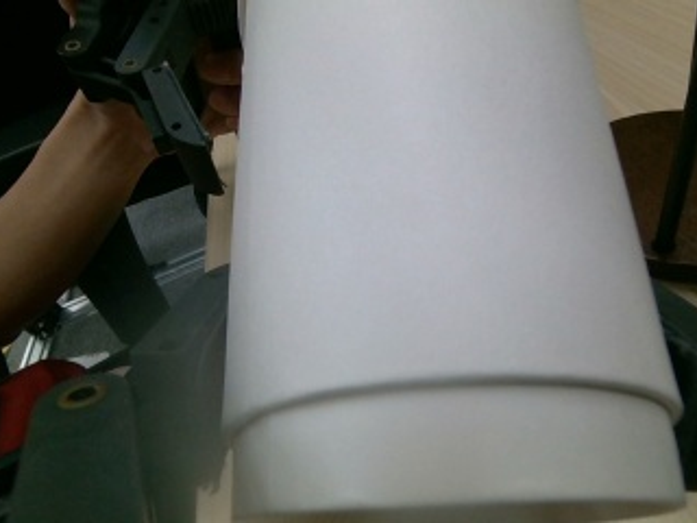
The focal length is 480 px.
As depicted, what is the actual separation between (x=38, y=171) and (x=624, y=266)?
1.064 ft

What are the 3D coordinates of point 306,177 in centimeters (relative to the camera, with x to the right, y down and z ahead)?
(-0.5, -1.1, 6.2)

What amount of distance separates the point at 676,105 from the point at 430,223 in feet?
0.904

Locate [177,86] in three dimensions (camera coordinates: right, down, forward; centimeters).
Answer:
(-5.2, -5.4, 14.7)

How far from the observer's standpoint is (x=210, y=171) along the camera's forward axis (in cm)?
14.1

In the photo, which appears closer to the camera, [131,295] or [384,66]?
[384,66]

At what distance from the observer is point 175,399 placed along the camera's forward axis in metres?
0.064

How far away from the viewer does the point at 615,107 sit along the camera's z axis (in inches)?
10.56

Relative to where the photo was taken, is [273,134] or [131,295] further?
[131,295]

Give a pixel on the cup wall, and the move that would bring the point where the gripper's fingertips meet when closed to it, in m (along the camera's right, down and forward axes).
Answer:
(438, 238), offset (-0.005, -0.009, -0.058)

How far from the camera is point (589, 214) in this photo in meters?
0.059

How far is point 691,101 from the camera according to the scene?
0.136 metres

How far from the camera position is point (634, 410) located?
5.2 centimetres

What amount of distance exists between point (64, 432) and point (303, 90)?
5.2cm

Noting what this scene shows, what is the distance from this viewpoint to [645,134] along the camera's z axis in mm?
226

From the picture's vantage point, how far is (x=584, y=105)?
66 mm

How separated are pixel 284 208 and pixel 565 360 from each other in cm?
3.8
